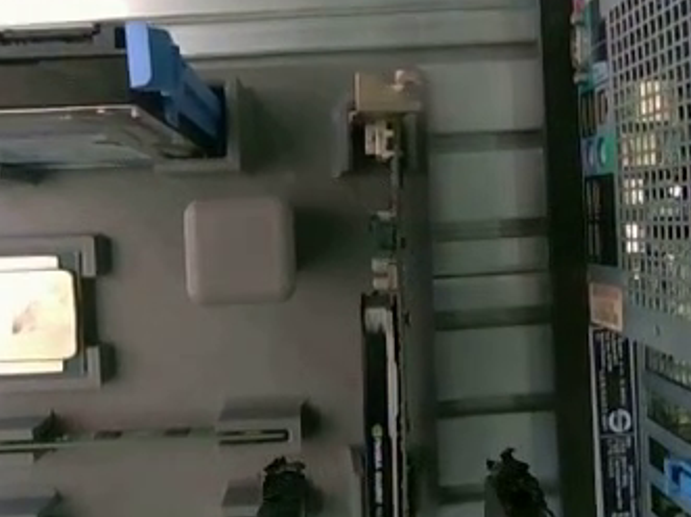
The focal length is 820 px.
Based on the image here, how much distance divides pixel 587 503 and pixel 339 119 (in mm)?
200

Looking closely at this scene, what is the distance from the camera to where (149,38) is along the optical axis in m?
0.200

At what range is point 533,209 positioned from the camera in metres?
0.367

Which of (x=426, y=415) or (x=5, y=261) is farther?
(x=426, y=415)

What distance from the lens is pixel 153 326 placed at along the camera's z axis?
1.185 feet

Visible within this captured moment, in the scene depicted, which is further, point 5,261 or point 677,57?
point 5,261

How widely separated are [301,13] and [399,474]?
7.94 inches

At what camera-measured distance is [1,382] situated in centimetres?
34.9

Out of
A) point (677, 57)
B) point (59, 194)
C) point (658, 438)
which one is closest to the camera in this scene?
point (677, 57)

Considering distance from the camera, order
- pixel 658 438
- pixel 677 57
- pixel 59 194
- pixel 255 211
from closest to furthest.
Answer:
pixel 255 211 < pixel 677 57 < pixel 658 438 < pixel 59 194

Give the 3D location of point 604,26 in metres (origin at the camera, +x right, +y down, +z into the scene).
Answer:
(0.100, -0.090, 0.313)

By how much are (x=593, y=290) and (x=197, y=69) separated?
19.6cm

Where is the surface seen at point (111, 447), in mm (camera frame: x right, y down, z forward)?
(-96, 78, 342)

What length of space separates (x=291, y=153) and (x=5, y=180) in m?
0.124

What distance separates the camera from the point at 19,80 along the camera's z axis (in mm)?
209

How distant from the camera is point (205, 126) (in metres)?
0.296

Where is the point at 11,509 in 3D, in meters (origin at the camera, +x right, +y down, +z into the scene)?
(-0.140, 0.106, 0.347)

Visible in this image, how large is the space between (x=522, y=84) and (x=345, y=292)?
12.2 centimetres

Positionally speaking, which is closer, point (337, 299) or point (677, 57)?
point (677, 57)

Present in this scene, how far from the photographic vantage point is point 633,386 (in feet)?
1.160

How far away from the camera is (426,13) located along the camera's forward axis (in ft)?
1.190

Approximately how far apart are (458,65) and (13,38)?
0.680 ft

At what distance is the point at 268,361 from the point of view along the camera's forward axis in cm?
36.4
